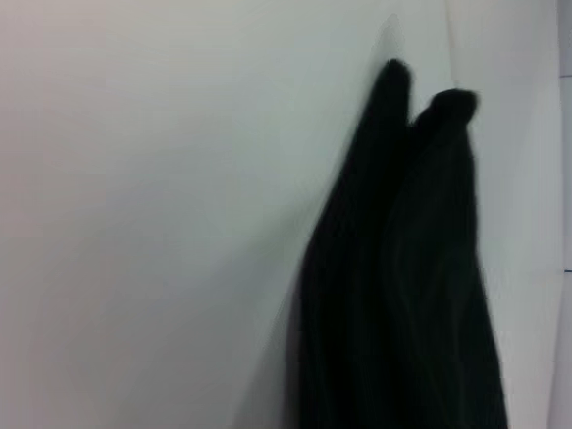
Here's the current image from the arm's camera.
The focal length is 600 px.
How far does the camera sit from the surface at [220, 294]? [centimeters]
14.4cm from the camera.
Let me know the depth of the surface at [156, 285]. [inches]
Roughly 4.9in.
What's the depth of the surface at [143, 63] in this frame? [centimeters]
Roughly 12.0cm.
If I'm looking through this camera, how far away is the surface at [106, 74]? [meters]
That's 0.111m.
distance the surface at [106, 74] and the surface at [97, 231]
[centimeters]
It comes to 2.9cm.
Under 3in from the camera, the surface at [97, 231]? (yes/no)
No
